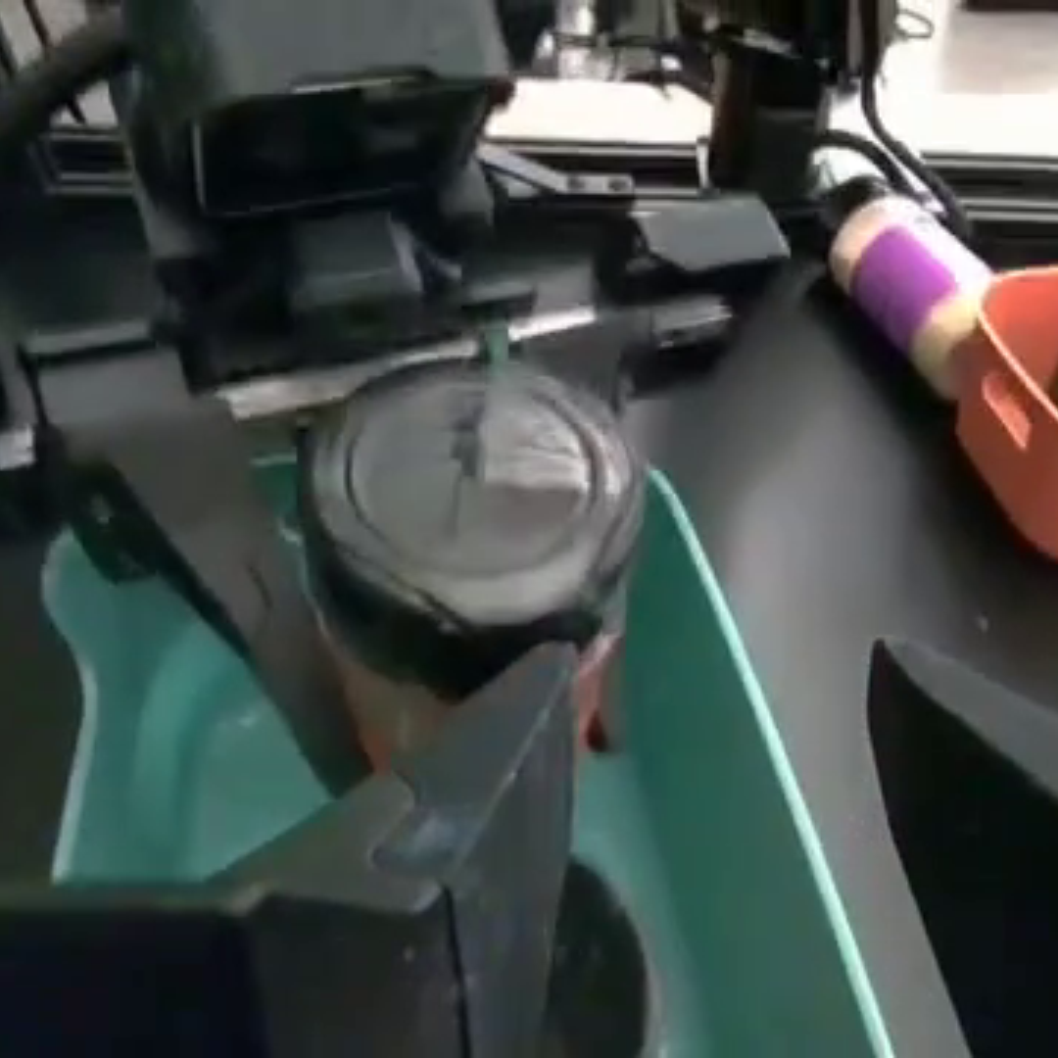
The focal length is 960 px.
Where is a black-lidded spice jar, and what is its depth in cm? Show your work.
Position in the image: (471, 471)
Edges: (309, 578), (637, 530)
Size in the image = sqrt((637 - 309)^2 + (578 - 530)^2) = 331 px
True size: about 4.1 cm
Distance from the camera = focal length * true size / size in the image = 960 * 4.1 / 331 = 11.9 cm
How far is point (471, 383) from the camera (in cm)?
12.8
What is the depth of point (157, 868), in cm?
22.2
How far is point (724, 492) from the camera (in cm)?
34.7
